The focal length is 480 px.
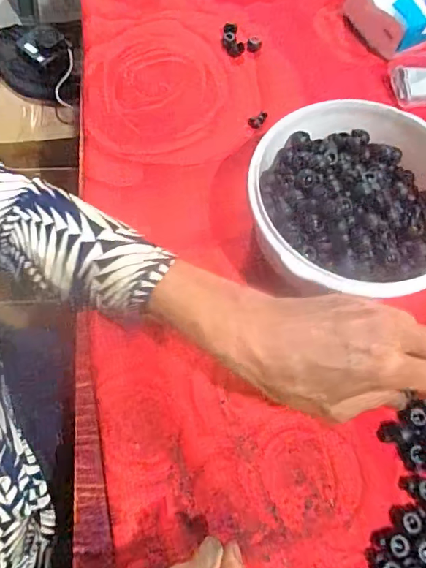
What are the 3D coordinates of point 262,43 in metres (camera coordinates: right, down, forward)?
(0.052, -0.256, 0.475)

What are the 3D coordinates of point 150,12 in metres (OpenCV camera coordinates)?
(-0.071, -0.307, 0.498)

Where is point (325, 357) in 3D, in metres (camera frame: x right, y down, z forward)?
(0.063, 0.040, 0.280)

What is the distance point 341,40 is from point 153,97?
21.9cm

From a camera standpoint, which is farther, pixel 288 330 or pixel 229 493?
pixel 229 493

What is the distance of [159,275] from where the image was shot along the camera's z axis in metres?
0.30

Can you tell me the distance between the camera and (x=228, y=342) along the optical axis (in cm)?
28.7

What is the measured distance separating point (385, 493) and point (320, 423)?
5.9cm

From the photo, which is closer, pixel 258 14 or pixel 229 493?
pixel 229 493

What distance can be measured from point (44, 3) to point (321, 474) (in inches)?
51.93

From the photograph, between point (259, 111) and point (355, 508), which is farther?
point (259, 111)

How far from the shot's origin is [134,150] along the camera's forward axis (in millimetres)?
434

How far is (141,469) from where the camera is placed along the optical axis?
0.35m

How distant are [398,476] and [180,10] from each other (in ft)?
1.60

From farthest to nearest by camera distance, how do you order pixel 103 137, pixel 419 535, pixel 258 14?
pixel 258 14
pixel 103 137
pixel 419 535

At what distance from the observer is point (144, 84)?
1.504 feet

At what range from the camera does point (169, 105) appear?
0.45 metres

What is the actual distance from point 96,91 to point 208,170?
0.477ft

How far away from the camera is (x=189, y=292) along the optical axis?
0.981 feet

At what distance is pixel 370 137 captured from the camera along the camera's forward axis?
391mm

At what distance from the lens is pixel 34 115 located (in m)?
0.78

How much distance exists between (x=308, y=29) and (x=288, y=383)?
1.312 feet

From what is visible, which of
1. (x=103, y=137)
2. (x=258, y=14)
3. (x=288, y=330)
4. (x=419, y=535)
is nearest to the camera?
(x=288, y=330)
